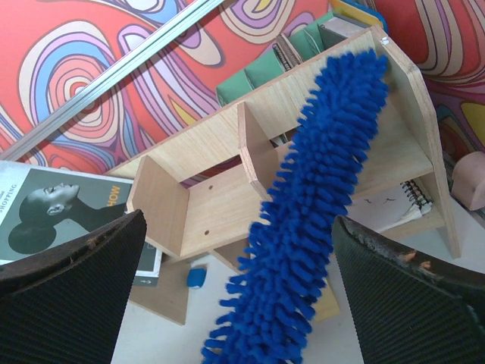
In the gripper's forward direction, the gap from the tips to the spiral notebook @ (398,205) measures 0.181m.
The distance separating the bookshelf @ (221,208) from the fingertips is 0.337m.
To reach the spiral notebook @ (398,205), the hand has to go right.
